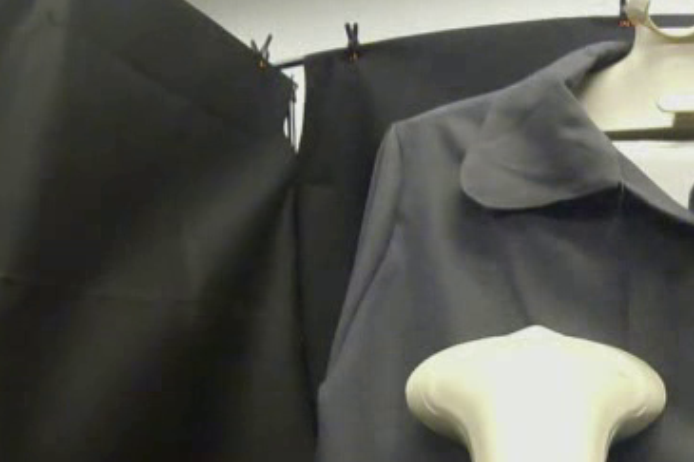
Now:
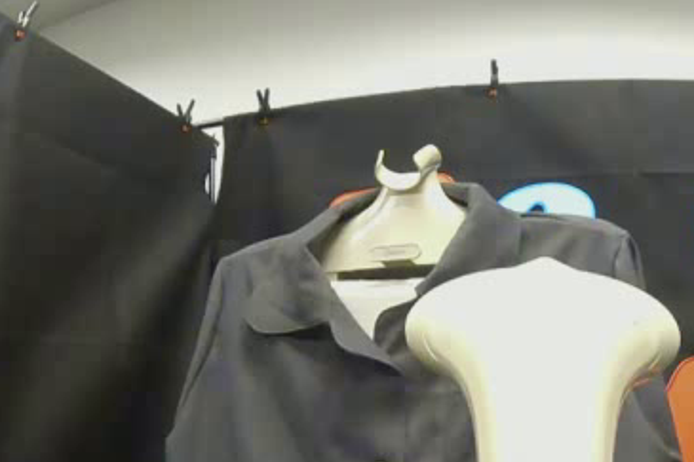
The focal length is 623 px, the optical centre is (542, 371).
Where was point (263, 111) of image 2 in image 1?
[352, 46]
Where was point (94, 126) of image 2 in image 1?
[161, 46]
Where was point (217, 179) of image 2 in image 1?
[298, 124]
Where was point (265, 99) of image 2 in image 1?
[354, 34]
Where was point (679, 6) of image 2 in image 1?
out of view
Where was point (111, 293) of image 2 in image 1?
[179, 239]
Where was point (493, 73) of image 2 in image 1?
[622, 4]
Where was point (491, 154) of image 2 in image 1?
hidden
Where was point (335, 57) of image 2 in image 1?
[418, 7]
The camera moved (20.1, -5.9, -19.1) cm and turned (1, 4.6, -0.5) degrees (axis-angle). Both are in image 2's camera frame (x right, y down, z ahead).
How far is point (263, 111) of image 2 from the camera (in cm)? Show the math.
In image 1: (352, 46)
Lens distortion: too large to triangulate
Depth ≈ 135.9 cm
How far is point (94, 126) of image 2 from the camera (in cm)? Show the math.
In image 1: (161, 46)
Lens distortion: too large to triangulate
Depth ≈ 90.8 cm
